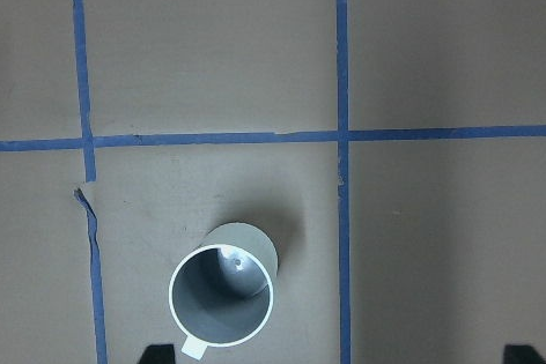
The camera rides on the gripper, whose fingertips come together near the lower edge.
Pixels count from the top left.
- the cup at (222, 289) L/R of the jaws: left
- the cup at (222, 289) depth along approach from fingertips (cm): 34.7
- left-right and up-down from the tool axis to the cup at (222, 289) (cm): left 8.1, down 10.0
